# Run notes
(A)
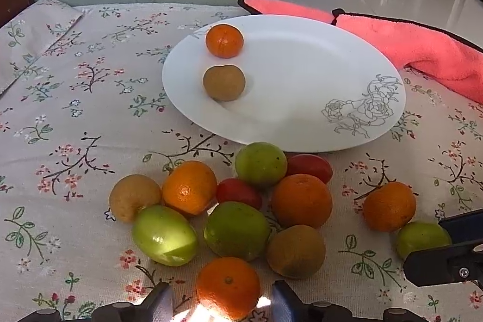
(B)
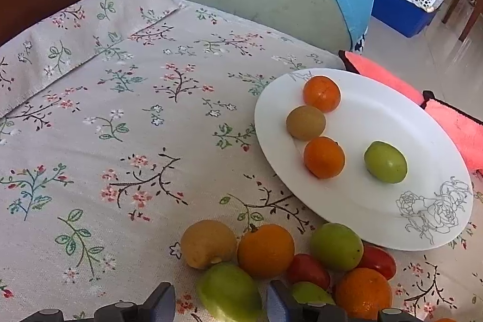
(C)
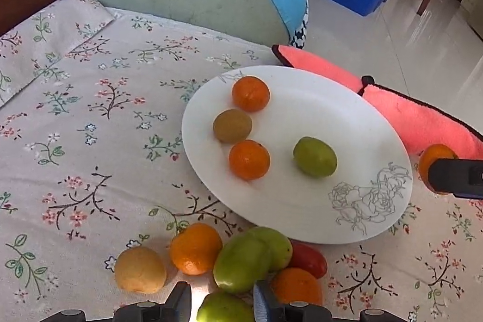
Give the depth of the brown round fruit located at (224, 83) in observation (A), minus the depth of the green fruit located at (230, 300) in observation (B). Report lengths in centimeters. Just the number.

8.0

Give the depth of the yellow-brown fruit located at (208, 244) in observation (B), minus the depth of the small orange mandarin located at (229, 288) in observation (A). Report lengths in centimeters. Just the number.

2.7

